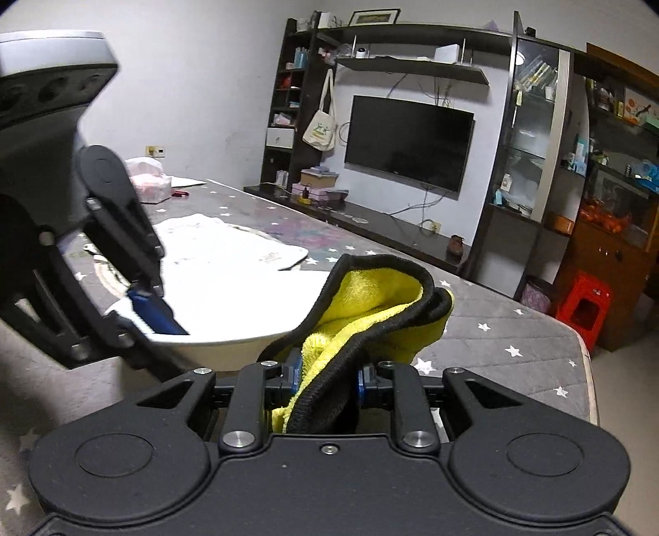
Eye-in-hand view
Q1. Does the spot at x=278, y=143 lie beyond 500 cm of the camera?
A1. no

